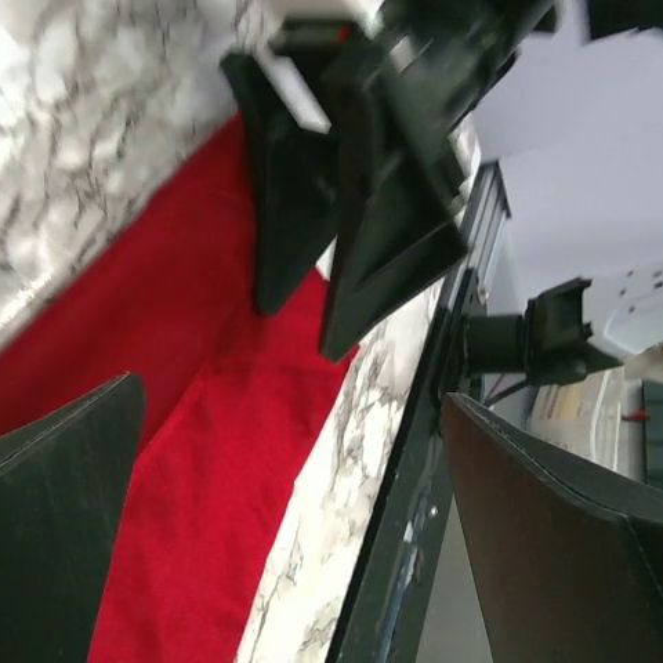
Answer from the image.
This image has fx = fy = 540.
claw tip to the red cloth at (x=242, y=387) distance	4.8 inches
